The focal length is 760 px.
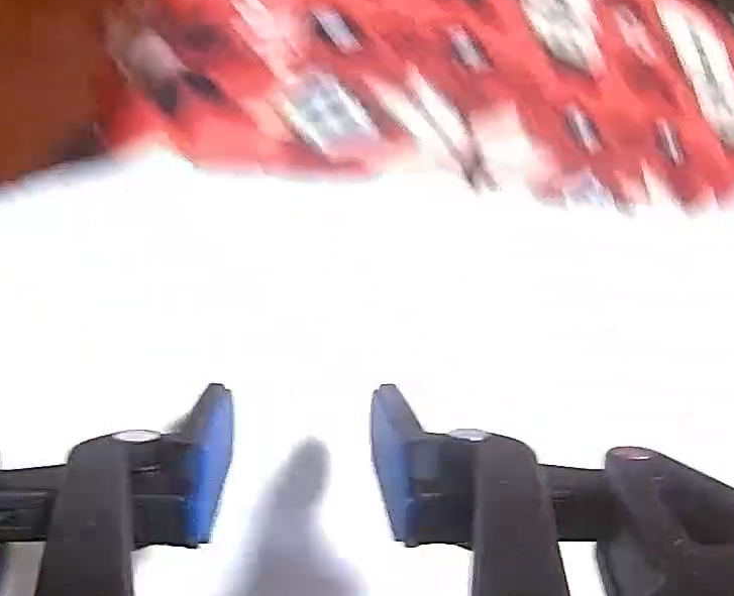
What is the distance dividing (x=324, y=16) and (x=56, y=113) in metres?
0.627

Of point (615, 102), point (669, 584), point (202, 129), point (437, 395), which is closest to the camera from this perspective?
point (669, 584)

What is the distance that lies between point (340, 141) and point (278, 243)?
3.04 inches

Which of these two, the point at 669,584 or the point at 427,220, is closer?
the point at 669,584

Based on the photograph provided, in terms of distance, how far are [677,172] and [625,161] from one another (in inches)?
1.64

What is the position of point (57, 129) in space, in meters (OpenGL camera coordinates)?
(-0.362, 0.194, -0.814)

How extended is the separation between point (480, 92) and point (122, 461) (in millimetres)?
275

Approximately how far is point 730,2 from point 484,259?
1792 millimetres

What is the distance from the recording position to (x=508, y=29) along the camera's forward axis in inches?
14.57

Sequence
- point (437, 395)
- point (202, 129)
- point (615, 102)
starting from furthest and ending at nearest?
point (615, 102) > point (202, 129) > point (437, 395)

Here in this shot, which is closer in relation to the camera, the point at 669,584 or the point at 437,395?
the point at 669,584

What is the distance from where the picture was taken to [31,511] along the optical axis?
8.7cm

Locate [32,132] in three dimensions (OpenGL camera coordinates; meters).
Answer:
(-0.387, 0.188, -0.799)

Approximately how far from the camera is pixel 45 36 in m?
0.867

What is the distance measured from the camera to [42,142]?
2.625 feet

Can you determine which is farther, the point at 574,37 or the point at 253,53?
the point at 574,37

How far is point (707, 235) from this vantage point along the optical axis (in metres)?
0.321

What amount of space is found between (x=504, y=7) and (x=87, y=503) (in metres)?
0.362

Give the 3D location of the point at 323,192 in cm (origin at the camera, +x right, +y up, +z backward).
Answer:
(-1.4, 3.3, -23.7)

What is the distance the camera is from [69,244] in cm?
18.8

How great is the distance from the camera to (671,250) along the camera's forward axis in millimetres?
306

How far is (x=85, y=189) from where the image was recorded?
0.199m

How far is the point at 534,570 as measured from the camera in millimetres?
75
